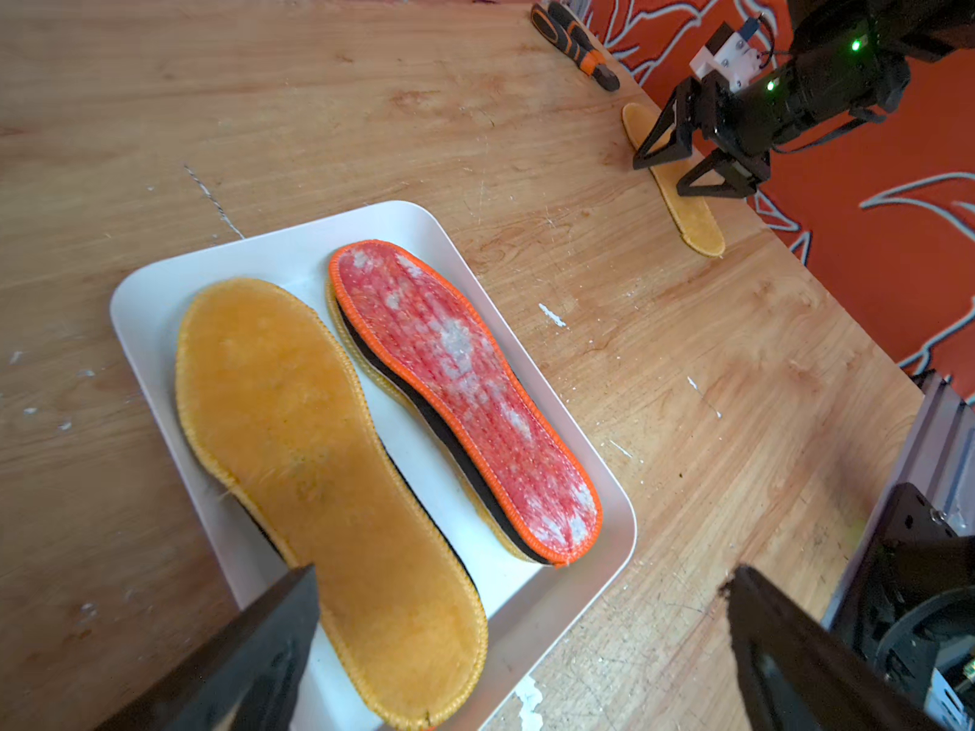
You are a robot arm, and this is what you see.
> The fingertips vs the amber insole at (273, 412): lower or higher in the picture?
Lower.
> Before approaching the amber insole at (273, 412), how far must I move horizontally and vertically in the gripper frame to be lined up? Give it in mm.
123mm to the left and 30mm down.
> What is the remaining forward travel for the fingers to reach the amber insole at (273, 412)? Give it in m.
0.110m.
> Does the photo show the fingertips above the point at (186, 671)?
Yep.
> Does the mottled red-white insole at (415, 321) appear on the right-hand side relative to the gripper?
Nope.
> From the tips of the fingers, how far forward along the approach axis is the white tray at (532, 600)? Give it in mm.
90mm.
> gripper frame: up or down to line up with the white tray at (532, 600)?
Down.
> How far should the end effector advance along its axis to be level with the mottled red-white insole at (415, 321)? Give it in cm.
18.6cm.
